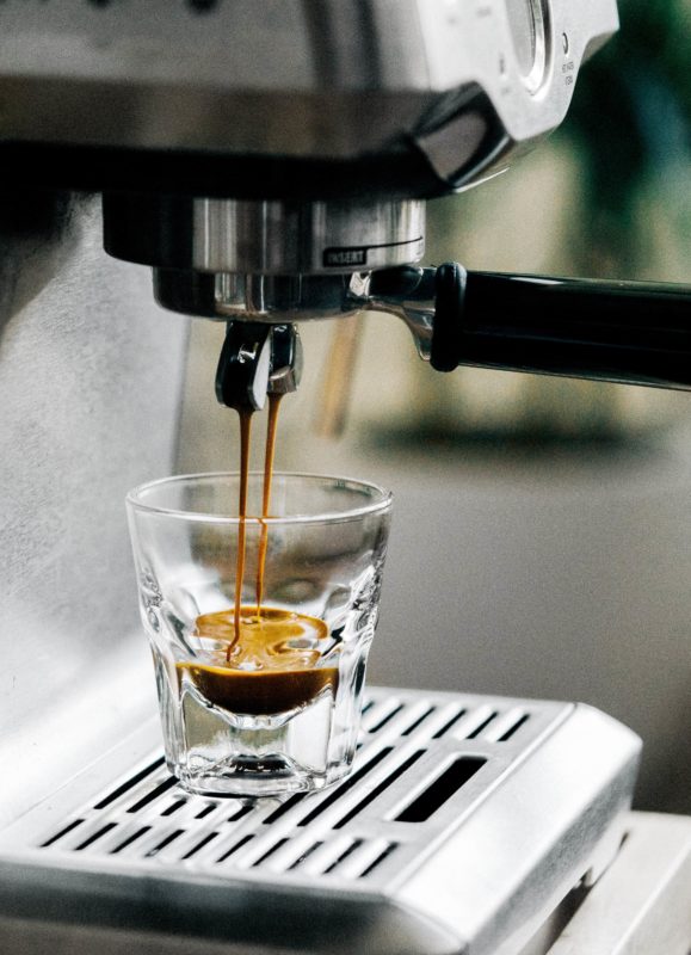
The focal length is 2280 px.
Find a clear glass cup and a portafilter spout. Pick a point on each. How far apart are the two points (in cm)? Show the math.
Clear glass cup: at (260, 628), depth: about 65.6 cm
Portafilter spout: at (257, 364), depth: about 61.4 cm
Gap across the image: about 7.4 cm
Depth gap = 65.6 - 61.4 = 4.2 cm
Straight-line distance = sqrt(gap across the image^2 + depth gap^2) = sqrt(7.4^2 + 4.2^2) = 8.5 cm
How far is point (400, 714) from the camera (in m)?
0.734
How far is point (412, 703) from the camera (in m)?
0.745
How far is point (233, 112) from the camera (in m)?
0.521
